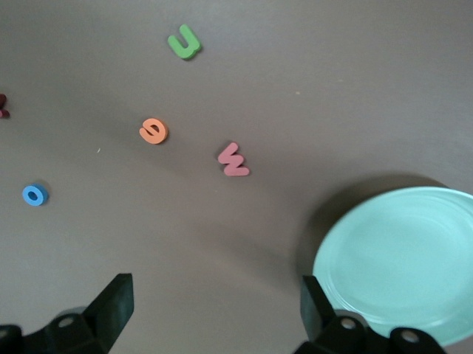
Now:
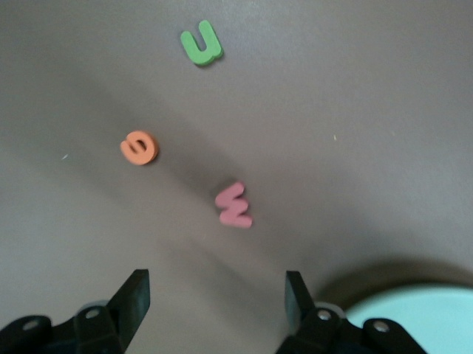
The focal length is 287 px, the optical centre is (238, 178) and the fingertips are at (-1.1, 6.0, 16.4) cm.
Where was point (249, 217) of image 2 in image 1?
[246, 167]
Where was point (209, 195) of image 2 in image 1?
[213, 157]
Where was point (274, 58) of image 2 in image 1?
[240, 42]
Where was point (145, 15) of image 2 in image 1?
[138, 29]
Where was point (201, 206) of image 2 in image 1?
[207, 166]
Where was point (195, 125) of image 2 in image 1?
[192, 105]
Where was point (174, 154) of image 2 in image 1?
[180, 131]
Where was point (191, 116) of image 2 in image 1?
[187, 99]
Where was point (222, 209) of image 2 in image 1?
[224, 165]
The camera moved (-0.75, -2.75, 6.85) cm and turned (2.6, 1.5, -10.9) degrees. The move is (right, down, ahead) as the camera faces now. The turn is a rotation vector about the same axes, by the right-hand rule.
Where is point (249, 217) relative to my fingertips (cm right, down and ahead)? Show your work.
Same point in image 1: (246, 167)
Lens distortion: small
With the camera's turn undone = (246, 167) rotated by (-2.6, -1.5, 10.9) degrees = (239, 181)
Shift in y = 181 − 217 = -36 px
Pixels from centre = 181 − 178 = 3 px
Depth = (focal length × move down − pixels from centre × move ahead) ÷ shift = (287 × (-2.75) − 3 × 6.85) ÷ (-36) = (-789.25 − 20.55) ÷ (-36) = -809.8 ÷ (-36) = 22.5 cm
Right of the camera = (x − centre x) × depth ÷ focal length = (249 − 238) × 22.5 ÷ 287 = 0.9 cm
Down from the camera = (y − centre y) × depth ÷ focal length = (217 − 178) × 22.5 ÷ 287 = 3.1 cm
Offset = (right, down, depth) − fingertips = (0.9, 3.1, 22.5) − (-1.1, 6.0, 16.4) = (2.0, -2.9, 6.1) cm
Would closing now pinch that exact spot? no
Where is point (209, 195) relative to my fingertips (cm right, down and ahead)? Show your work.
Same point in image 1: (213, 157)
Lens distortion: small
With the camera's turn undone = (213, 157) rotated by (-2.6, -1.5, 10.9) degrees = (209, 165)
Shift in y = 165 − 195 = -30 px
Pixels from centre = 165 − 178 = -13 px
Depth = (focal length × move down − pixels from centre × move ahead) ÷ shift = (287 × (-2.75) − (-13) × 6.85) ÷ (-30) = (-789.25 − (-89.05)) ÷ (-30) = -700.2 ÷ (-30) = 23.3 cm
Right of the camera = (x − centre x) × depth ÷ focal length = (209 − 238) × 23.3 ÷ 287 = -2.4 cm
Down from the camera = (y − centre y) × depth ÷ focal length = (195 − 178) × 23.3 ÷ 287 = 1.4 cm
Offset = (right, down, depth) − fingertips = (-2.4, 1.4, 23.3) − (-1.1, 6.0, 16.4) = (-1.3, -4.6, 6.9) cm
Would closing now pinch that exact spot? no
